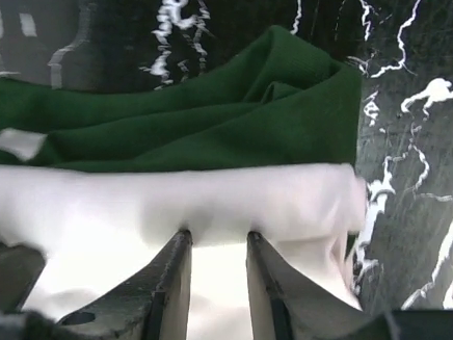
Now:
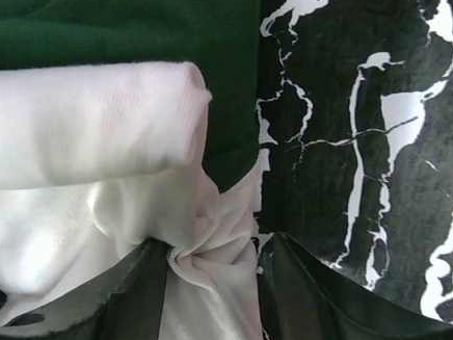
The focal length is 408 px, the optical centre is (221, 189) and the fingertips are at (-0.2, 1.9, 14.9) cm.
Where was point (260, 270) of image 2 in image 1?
[357, 290]
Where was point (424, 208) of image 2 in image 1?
out of view
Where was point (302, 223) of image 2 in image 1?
[402, 255]
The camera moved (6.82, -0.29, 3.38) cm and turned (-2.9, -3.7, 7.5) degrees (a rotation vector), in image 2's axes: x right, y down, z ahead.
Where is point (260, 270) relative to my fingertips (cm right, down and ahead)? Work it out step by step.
Match in image 1: (357, 290)
Lens distortion: small
Corrected for the turn = (357, 290) rotated by (2.9, 3.7, -7.5) degrees = (396, 250)
Disparity in x = 396 - 260 = 136 px
Pixels from centre = 396 - 221 = 175 px
Depth = (focal length × move right - pixels from centre × move ahead) / disparity = (408 × 6.82 - 175 × 3.38) / 136 = (2782.56 - 591.5) / 136 = 2191.06 / 136 = 16.1 cm
Right of the camera = (x - centre x) × depth / focal length = (260 - 221) × 16.1 / 408 = 1.5 cm
Down from the camera = (y - centre y) × depth / focal length = (270 - 189) × 16.1 / 408 = 3.2 cm
From the fingertips = (right, down, depth) - fingertips = (1.5, 3.2, 16.1) - (-0.2, 1.9, 14.9) = (1.7, 1.3, 1.2) cm
Between the fingers? maybe
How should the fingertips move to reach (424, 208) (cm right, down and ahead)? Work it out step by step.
Match in image 1: out of view, so can't triangulate
Estimated depth ≈ 13.7 cm
Right of the camera = (x - centre x) × depth / focal length = (424 - 221) × 13.7 / 408 = 6.8 cm
Down from the camera = (y - centre y) × depth / focal length = (208 - 189) × 13.7 / 408 = 0.6 cm
From the fingertips = (right, down, depth) - fingertips = (6.8, 0.6, 13.7) - (-0.2, 1.9, 14.9) = (7.0, -1.3, -1.2) cm
Between the fingers? no
